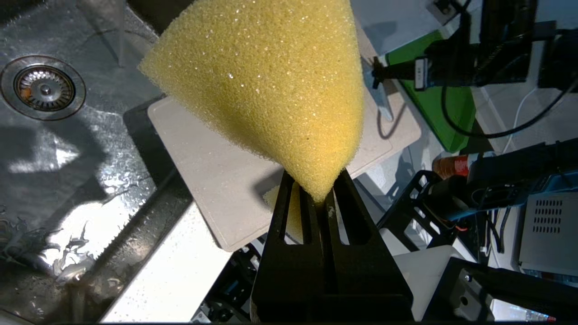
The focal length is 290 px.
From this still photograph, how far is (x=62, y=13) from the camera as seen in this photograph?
21.23 inches

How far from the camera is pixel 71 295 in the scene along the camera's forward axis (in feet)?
1.587

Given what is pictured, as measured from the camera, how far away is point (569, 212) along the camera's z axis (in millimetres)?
1022

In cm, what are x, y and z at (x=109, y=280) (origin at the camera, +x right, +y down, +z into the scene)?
(-32.6, 20.9, 53.1)

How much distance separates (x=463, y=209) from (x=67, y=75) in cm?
80.9

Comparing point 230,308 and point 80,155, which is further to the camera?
point 230,308

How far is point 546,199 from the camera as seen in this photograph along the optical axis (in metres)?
1.088

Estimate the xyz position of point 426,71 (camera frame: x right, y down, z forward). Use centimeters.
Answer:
(19.0, -13.1, 40.5)

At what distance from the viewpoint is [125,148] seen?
0.578m

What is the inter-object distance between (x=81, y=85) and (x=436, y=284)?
25.91 inches

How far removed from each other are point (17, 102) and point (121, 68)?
0.179 meters

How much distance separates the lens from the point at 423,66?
0.402 m

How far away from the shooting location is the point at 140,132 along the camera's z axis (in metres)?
0.597

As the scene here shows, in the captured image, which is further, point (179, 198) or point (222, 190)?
point (179, 198)

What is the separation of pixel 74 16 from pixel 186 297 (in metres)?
0.553

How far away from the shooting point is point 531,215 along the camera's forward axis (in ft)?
3.618

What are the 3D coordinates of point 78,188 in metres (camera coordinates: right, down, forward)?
(-0.380, 0.039, 0.526)

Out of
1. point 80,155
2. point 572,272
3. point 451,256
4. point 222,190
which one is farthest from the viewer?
point 572,272

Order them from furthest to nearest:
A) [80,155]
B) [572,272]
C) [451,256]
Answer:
[572,272] > [80,155] > [451,256]

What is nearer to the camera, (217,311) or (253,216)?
(253,216)

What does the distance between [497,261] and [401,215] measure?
59.7 cm

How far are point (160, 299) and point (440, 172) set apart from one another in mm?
732

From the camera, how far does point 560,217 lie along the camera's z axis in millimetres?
1032
